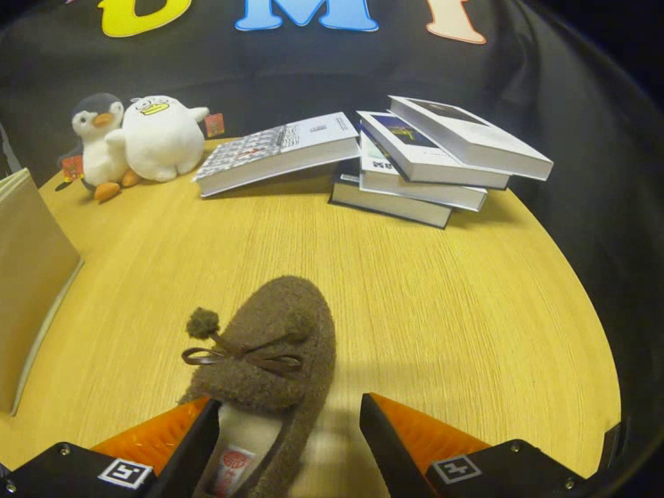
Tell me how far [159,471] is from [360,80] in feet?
2.752

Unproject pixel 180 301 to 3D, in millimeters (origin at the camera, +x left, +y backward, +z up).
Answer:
(156, -268, -59)

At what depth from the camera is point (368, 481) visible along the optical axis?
14.7 cm

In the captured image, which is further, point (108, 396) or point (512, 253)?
point (512, 253)

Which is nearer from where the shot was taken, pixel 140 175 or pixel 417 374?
pixel 417 374

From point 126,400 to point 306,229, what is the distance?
0.291 metres

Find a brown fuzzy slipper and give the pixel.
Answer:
[266,374]

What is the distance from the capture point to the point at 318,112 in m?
0.696

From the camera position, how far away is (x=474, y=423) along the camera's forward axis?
0.186 metres

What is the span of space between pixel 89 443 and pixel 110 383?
0.253 feet

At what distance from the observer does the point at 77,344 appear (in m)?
0.212

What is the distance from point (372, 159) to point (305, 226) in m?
0.135

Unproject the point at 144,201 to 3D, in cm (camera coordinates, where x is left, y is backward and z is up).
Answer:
(29.7, -40.2, 10.0)

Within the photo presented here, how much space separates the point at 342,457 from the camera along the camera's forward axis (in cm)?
16.3

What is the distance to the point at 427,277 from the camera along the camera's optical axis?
12.03 inches

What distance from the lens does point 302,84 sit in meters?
0.636

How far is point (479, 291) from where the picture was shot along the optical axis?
0.295 m

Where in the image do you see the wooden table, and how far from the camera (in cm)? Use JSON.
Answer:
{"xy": [440, 312], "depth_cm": 27.3}

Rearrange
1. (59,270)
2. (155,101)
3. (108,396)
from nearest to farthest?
(108,396)
(59,270)
(155,101)
